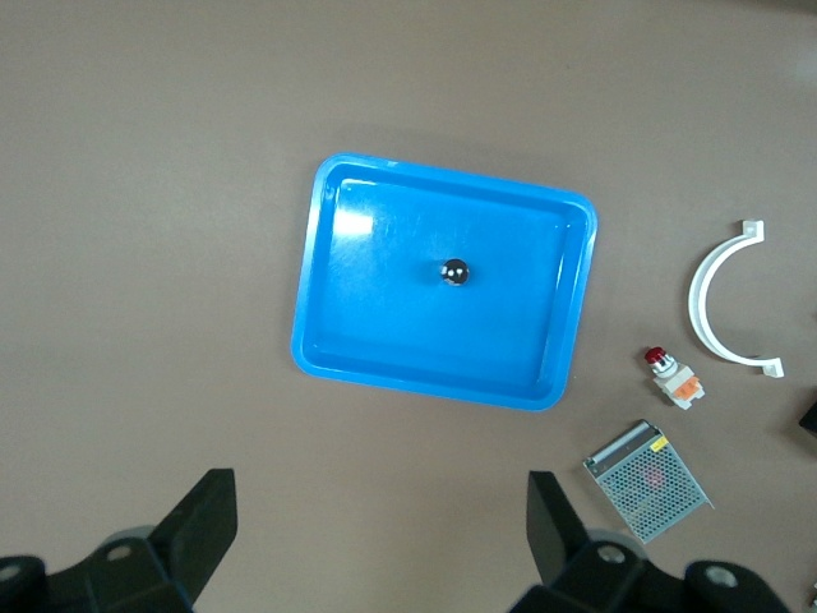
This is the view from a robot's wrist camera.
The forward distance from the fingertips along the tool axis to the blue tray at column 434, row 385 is 42.8cm.
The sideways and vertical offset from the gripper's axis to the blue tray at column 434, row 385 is 3.6cm right and 6.3cm down.
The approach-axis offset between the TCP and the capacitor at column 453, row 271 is 40.0cm.
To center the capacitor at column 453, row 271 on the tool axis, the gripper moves 5.6cm right and 7.3cm up.
